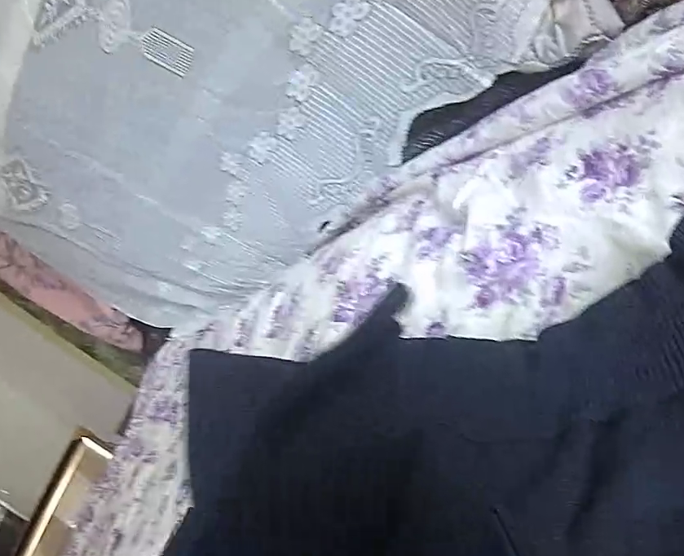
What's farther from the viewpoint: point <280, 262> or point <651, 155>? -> Point <280, 262>.
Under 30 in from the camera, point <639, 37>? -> Yes.
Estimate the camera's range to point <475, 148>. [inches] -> 15.6 in.
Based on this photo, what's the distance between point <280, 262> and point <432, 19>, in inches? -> 18.5 in.
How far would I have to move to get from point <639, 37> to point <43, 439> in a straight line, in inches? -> 74.1 in.
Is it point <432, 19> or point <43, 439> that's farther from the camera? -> Point <43, 439>.
